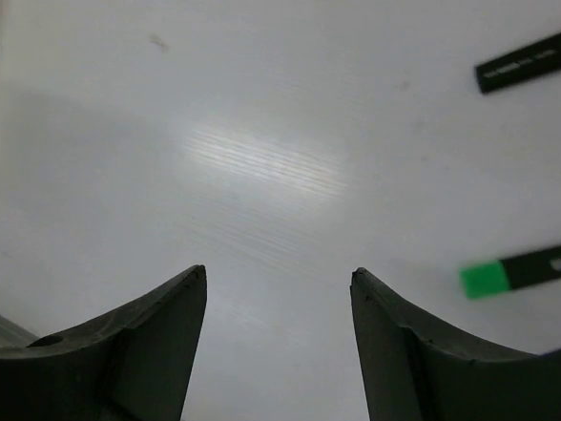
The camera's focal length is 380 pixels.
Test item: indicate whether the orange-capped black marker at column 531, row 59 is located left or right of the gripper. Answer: right
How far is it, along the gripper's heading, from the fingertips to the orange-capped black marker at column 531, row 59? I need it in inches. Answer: 7.8 inches
